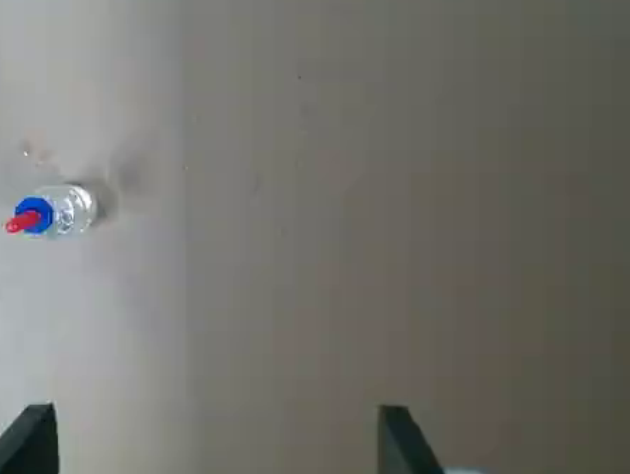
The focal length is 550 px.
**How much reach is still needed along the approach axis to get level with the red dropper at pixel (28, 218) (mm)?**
356 mm

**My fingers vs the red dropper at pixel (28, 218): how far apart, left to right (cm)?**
Left: 20.0 cm

